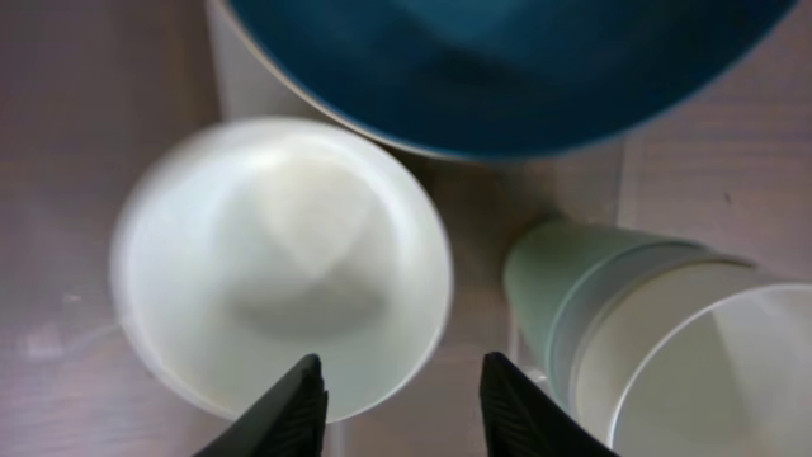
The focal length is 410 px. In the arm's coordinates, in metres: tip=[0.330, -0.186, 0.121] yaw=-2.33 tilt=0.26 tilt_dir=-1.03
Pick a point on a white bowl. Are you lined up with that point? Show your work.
White bowl: pixel (281, 264)
Where the gripper would land: (389, 247)
Gap right in the picture ≈ -0.058 m
Gap up in the picture ≈ -0.011 m
Picture right, in the arm's axes = (cos(yaw), sin(yaw)) = (cos(-2.33), sin(-2.33)) = (-0.688, -0.725)
Picture up, in the arm's axes = (-sin(yaw), cos(yaw)) = (0.725, -0.688)
Move = gap right · picture right + gap up · picture up = -0.058 · (-0.688, -0.725) + (-0.011) · (0.725, -0.688) = (0.032, 0.050) m
Goal = tip + move = (0.330, -0.186) + (0.032, 0.050) = (0.362, -0.136) m
Length of the move = √(0.032² + 0.050²) = 0.059 m
Lined up (within 0.02 m)? 0.059 ≥ 0.02, so no
